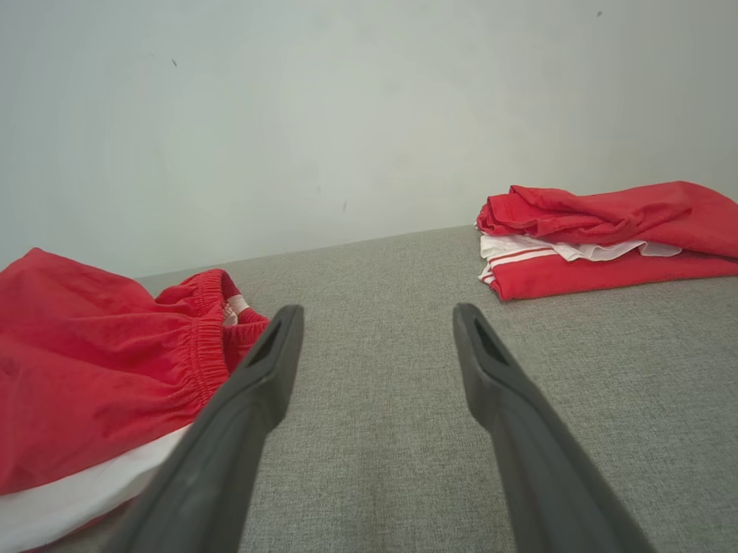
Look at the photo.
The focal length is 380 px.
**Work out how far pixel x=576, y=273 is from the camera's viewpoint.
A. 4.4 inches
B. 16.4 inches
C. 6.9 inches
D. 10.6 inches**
D. 10.6 inches

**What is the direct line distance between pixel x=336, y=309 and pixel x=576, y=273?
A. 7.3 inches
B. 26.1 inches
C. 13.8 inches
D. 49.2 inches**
A. 7.3 inches

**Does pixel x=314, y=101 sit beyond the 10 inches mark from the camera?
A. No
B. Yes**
B. Yes

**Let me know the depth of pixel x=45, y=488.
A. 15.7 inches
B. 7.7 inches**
B. 7.7 inches

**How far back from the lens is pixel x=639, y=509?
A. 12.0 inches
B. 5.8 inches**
B. 5.8 inches

